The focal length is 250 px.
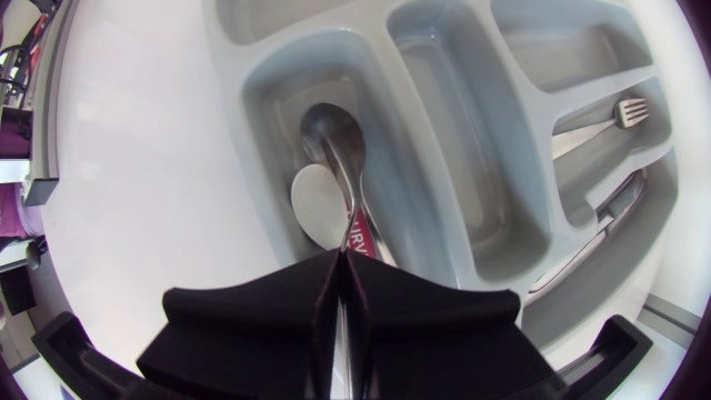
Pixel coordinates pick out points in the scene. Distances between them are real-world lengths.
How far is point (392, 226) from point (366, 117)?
0.054 m

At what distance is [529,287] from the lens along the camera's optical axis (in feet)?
0.281

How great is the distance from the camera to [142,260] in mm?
134

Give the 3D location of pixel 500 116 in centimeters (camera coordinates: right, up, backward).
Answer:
(6.9, 3.2, -9.4)

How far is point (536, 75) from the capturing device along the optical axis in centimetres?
12.0

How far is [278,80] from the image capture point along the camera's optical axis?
11.1 cm

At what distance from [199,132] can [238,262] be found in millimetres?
79

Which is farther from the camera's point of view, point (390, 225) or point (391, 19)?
point (390, 225)

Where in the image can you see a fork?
[606, 120]

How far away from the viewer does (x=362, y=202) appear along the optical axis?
4.62 inches

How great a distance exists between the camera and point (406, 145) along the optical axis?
0.093 meters

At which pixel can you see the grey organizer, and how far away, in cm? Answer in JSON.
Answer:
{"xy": [256, 67], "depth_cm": 9.3}

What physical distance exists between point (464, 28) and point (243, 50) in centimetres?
9.8

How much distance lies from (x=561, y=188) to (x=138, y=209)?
0.941 ft

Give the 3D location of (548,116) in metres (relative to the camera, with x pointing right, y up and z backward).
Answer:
(0.086, 0.030, -0.079)

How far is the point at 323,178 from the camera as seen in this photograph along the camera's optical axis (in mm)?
112

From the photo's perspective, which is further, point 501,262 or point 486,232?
point 486,232

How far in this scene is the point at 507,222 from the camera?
106 millimetres
